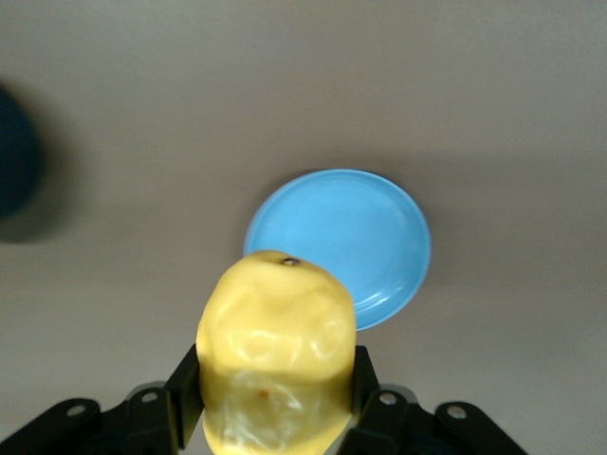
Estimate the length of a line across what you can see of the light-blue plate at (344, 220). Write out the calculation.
Real size ≈ 19.2 cm
Edge pixels: (278, 191), (420, 286)
Apparent size = √((420 - 278)² + (286 - 191)²) = 171 px
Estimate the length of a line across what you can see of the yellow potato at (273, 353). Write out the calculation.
Real size ≈ 5.8 cm
Edge pixels: (197, 353), (354, 353)
Apparent size = 354 - 197 = 157 px
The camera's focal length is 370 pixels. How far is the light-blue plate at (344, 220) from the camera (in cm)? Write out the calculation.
Depth = focal length × real size / apparent size = 370 × 19.2 / 171 = 41.5 cm
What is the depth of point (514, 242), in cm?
41.7
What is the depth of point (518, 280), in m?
0.435
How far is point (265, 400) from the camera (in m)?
0.123
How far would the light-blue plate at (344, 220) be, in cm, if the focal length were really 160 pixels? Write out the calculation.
Depth = focal length × real size / apparent size = 160 × 19.2 / 171 = 18.0 cm
